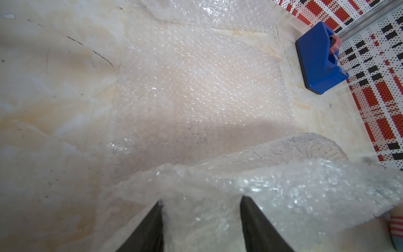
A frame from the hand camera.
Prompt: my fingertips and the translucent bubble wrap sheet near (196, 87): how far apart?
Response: 13.8 centimetres

